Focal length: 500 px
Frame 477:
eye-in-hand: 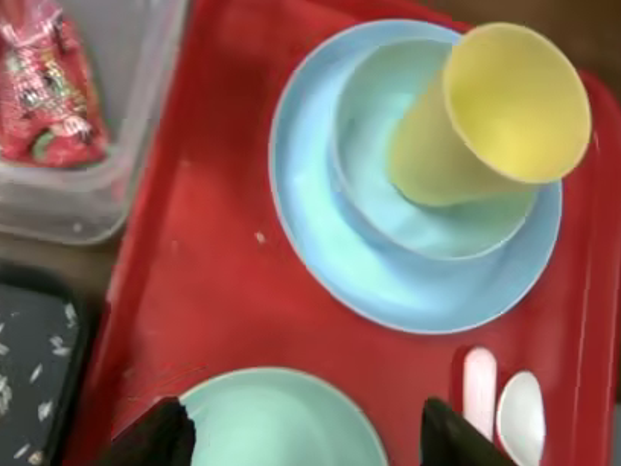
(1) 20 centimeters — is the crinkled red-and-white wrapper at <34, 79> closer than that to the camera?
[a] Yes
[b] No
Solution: b
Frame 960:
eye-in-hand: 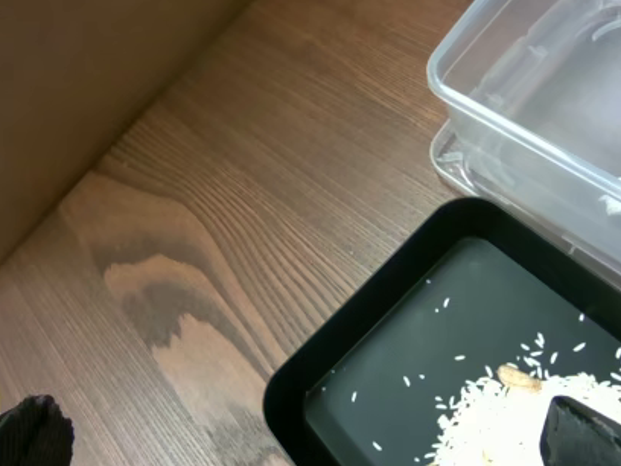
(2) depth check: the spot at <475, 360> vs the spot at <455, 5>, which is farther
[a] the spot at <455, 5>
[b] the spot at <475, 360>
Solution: a
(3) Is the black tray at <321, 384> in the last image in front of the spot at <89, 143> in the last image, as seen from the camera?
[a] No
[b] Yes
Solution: b
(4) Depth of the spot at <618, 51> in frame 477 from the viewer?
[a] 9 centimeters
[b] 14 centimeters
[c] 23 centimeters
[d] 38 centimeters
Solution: d
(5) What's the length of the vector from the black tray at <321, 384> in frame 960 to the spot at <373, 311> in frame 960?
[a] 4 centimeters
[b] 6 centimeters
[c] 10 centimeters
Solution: b
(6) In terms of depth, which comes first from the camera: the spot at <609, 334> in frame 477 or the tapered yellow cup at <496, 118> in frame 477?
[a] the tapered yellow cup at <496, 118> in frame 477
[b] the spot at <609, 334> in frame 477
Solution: a
